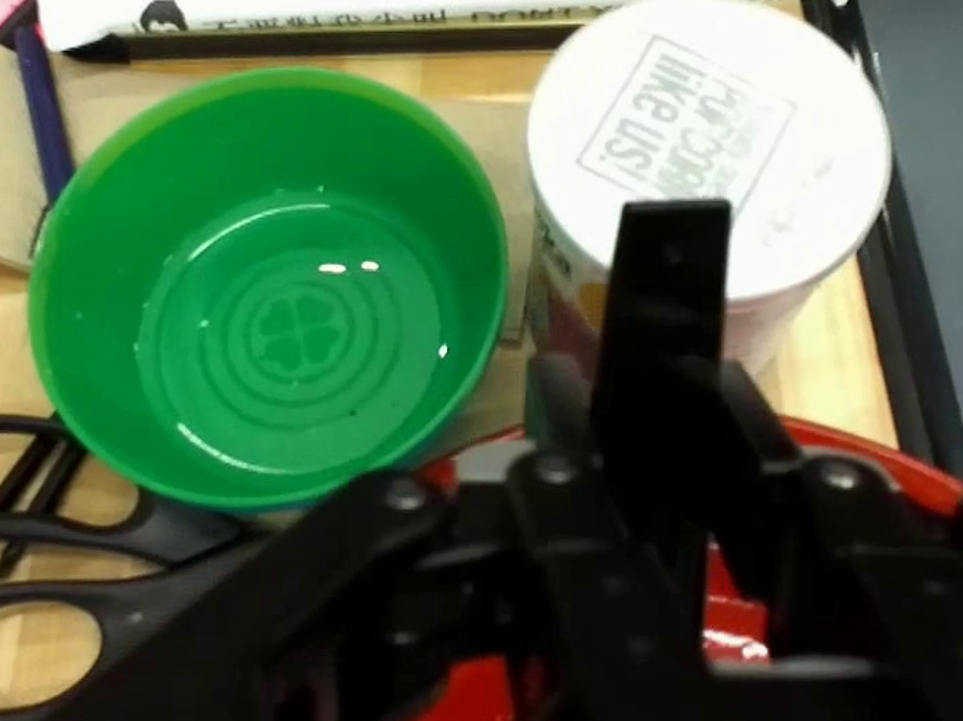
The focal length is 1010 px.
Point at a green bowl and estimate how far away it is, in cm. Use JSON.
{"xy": [272, 270], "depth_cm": 29.9}
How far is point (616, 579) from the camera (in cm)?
9.7
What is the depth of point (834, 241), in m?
0.21
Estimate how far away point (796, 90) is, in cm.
22.8
